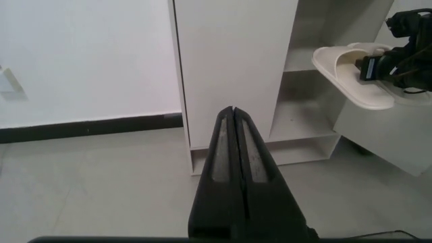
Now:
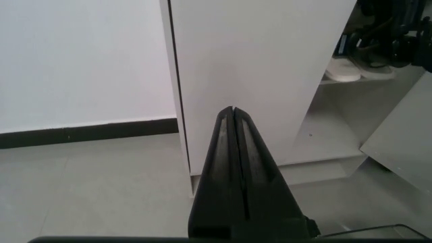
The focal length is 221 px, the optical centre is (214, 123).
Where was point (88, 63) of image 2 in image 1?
[110, 65]
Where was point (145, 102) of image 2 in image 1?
[153, 99]
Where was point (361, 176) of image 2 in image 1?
[339, 157]
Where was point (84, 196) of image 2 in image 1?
[101, 177]
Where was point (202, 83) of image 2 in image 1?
[199, 63]
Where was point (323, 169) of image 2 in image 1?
[306, 152]
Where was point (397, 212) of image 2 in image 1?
[370, 184]
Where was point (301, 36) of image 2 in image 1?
[265, 28]
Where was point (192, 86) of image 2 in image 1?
[192, 66]
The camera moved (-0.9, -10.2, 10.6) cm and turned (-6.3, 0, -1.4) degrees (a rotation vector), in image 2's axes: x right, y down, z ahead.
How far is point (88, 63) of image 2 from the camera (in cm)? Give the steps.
Match in image 1: (110, 65)
Lens distortion: small
Without the rotation = (110, 65) rotated by (6.3, 0, 1.4) degrees = (108, 35)
Parallax in y = 35 - 63 = -28 px
Pixels from centre = 35 - 123 = -88 px
Depth = (focal length · move down - pixels from centre · move ahead) / parallax = (221 · (-10.2) - (-88) · 10.6) / (-28) = (-2254.2 - (-932.8)) / (-28) = -1321.4 / (-28) = 47.2 cm
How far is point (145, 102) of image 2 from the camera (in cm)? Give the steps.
Match in image 1: (153, 99)
Lens distortion: small
Without the rotation = (153, 99) rotated by (6.3, 0, 1.4) degrees = (153, 72)
Parallax in y = 72 - 102 = -30 px
Pixels from centre = 72 - 123 = -51 px
Depth = (focal length · move down - pixels from centre · move ahead) / parallax = (221 · (-10.2) - (-51) · 10.6) / (-30) = (-2254.2 - (-540.6)) / (-30) = -1713.6 / (-30) = 57.1 cm
